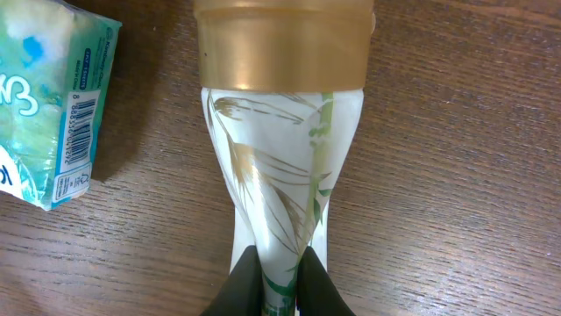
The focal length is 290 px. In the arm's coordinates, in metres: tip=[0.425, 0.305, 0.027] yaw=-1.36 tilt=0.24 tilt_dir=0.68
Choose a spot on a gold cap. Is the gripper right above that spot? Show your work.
Gold cap: at (282, 48)
Going straight down, the gripper lands at: (277, 261)
Offset right in the image ≈ 0.002 m
Offset up in the image ≈ 0.066 m
Image right, in the arm's axes = (cos(yaw), sin(yaw)) = (cos(-1.36), sin(-1.36)) = (0.209, -0.978)
Image up, in the arm's axes = (-sin(yaw), cos(yaw)) = (0.978, 0.209)
Move = offset right · image right + offset up · image up = 0.002 · (0.209, -0.978) + 0.066 · (0.978, 0.209) = (0.065, 0.012) m
New position = tip + move = (0.425, 0.305) + (0.065, 0.012) = (0.490, 0.317) m
Distance to move = √(0.065² + 0.012²) = 0.066 m
Lined up (within 0.02 m)? 0.066 ≥ 0.02, so no
